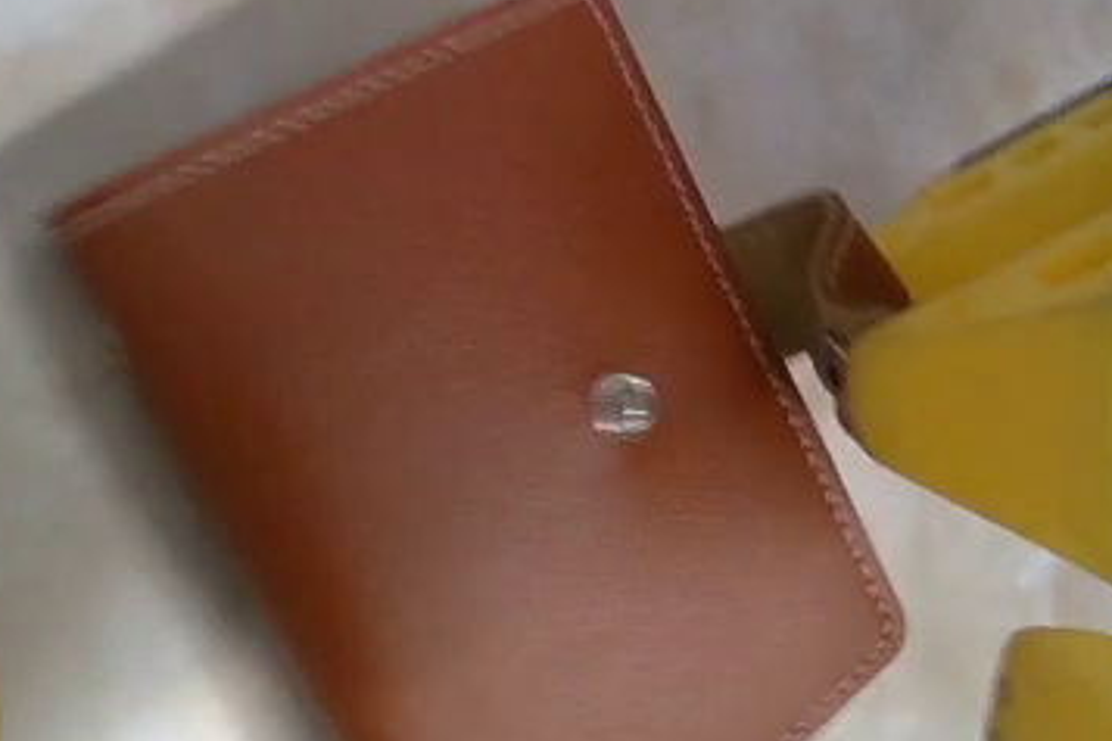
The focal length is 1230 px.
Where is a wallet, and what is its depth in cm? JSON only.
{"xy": [450, 340], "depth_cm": 14.6}
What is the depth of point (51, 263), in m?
0.140
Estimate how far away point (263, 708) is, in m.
0.144
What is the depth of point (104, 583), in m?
0.136
